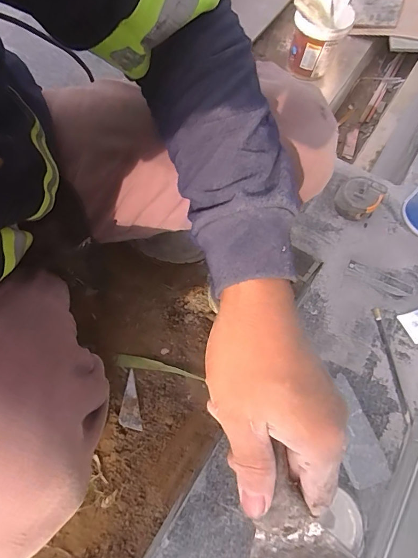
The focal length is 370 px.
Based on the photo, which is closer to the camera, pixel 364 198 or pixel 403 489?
pixel 403 489

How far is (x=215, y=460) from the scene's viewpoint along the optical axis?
493 mm

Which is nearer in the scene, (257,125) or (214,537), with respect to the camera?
(257,125)

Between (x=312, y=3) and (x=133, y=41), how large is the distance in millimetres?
2444

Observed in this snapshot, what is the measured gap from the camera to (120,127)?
34.6 centimetres

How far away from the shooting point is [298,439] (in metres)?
0.190

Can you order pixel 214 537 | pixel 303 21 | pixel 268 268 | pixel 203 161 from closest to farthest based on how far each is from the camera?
pixel 268 268 → pixel 203 161 → pixel 214 537 → pixel 303 21

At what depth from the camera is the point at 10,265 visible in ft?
0.903

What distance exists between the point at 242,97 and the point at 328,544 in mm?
270

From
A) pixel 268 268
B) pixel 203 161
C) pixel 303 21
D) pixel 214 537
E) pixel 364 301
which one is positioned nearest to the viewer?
pixel 268 268

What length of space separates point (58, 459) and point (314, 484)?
13.5 centimetres

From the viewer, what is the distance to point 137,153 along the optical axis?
1.123 ft

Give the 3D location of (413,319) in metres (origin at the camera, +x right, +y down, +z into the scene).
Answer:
(0.309, 0.060, 0.578)

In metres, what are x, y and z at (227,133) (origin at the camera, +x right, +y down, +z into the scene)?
(0.011, -0.090, 0.225)

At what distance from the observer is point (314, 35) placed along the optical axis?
204.2 cm

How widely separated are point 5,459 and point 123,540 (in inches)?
18.78

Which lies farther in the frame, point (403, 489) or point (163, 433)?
point (163, 433)

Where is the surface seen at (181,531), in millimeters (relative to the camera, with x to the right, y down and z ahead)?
(-36, 311, 463)

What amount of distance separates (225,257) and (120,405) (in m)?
0.481

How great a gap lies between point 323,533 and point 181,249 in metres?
0.514

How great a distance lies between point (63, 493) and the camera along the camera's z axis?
0.643ft

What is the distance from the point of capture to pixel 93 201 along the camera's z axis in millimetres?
374

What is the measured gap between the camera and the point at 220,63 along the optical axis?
236 millimetres
